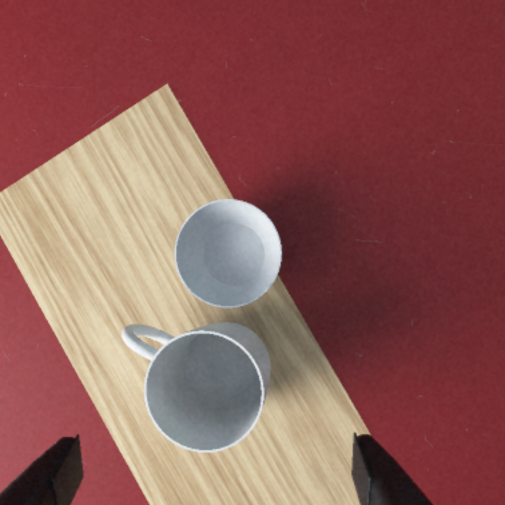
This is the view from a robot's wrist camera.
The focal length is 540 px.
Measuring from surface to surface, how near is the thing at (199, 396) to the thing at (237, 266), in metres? 0.014 m
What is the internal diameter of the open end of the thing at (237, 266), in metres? 0.088 m
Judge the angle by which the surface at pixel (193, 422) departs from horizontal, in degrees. 88°
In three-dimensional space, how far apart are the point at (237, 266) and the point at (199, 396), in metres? 0.125 m
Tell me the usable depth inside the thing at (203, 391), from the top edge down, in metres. 0.100 m
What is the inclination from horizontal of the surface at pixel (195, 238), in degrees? 64°
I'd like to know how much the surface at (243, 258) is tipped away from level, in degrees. 0°
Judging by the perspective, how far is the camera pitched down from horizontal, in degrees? 83°
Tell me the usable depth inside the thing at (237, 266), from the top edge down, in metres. 0.037 m
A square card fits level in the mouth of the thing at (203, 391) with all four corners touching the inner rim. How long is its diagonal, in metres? 0.086 m
